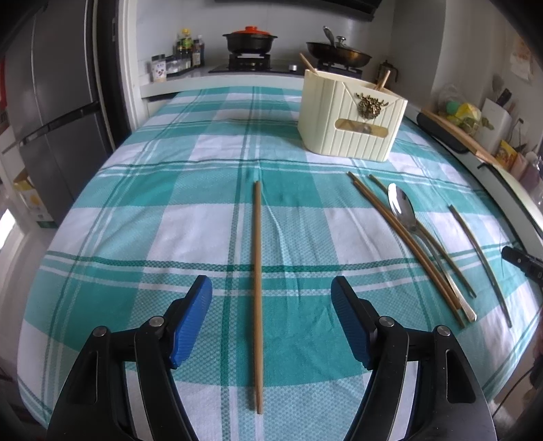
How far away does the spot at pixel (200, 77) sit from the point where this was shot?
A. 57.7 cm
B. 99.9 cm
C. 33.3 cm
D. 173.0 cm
A
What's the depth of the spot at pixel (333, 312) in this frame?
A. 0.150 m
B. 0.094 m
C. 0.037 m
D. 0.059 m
A
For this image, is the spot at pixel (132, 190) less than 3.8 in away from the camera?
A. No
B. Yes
A
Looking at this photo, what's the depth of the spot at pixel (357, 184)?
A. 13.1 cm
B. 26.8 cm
B
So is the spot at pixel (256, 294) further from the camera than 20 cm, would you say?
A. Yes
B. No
B
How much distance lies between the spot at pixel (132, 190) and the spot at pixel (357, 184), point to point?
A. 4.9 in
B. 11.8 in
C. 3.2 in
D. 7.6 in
B
